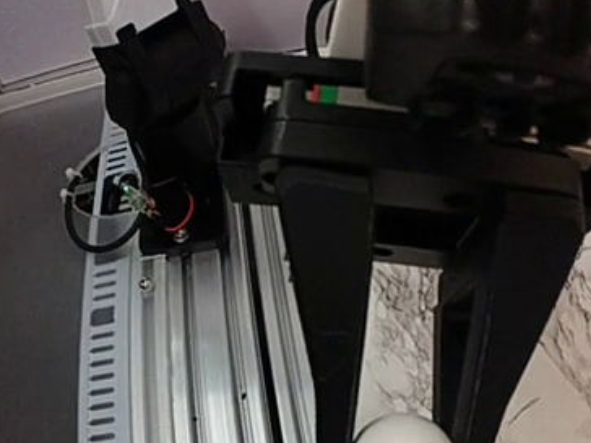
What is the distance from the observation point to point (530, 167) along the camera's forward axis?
0.365ft

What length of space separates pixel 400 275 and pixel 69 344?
24.5 centimetres

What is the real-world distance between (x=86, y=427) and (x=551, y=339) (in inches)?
12.46

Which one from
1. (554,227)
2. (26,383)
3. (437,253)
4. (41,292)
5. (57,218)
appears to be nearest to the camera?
(554,227)

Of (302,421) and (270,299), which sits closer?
(302,421)

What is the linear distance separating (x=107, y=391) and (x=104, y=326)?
51 mm

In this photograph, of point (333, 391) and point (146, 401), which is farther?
point (146, 401)

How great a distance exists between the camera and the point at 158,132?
0.406 metres

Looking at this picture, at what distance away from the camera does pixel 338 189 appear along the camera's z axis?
0.110 metres

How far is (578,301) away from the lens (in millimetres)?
362

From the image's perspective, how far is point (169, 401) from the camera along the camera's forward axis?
0.343 m

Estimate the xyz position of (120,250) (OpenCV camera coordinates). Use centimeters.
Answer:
(-13.7, 2.1, 42.8)

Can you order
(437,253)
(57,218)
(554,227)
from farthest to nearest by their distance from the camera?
(57,218) > (437,253) > (554,227)

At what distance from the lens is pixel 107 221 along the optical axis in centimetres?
44.9

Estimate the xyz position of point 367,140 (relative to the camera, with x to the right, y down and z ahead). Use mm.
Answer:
(15, -17, 113)

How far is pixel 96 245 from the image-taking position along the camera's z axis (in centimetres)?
43.4

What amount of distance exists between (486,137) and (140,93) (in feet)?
0.974

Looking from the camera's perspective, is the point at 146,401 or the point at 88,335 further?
the point at 88,335

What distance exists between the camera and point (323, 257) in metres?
0.111

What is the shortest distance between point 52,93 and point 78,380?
36.3cm

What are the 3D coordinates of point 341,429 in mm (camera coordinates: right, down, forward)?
(9, 43, 111)

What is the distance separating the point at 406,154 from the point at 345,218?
0.72 inches

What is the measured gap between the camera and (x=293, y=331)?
37.1 cm
